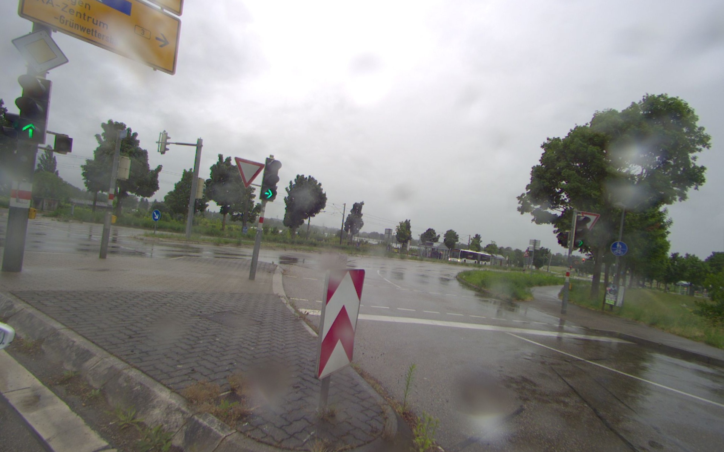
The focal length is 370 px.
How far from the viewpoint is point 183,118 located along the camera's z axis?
28.1ft

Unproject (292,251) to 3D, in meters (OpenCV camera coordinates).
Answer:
(-4.86, 0.99, 25.45)

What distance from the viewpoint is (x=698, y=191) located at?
53.9ft

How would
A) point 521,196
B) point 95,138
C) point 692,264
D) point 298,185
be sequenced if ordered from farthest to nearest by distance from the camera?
point 692,264
point 298,185
point 95,138
point 521,196

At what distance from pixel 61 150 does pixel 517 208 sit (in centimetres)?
2012

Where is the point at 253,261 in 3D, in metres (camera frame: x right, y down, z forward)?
(-4.20, 0.95, 14.16)

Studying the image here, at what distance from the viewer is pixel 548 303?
16.3 metres

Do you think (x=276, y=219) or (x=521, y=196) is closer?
(x=276, y=219)

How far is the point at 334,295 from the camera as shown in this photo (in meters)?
10.2

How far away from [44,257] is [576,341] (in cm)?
1297

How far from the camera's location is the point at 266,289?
922 centimetres

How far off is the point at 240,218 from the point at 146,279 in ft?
184

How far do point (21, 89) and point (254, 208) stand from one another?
189 ft

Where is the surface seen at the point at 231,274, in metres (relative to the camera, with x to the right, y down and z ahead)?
(-3.79, 1.05, 10.65)

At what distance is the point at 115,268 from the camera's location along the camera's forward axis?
8.72m

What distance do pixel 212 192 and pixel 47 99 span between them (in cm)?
3918

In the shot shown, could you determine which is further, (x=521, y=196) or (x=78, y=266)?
(x=521, y=196)

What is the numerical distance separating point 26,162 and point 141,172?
9.07 m

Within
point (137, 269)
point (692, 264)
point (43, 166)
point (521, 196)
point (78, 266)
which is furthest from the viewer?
point (692, 264)

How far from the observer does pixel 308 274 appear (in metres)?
13.9

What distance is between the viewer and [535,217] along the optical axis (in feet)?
68.7

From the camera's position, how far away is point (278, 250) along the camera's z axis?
80.1 ft

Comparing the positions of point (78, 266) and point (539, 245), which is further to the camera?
point (539, 245)
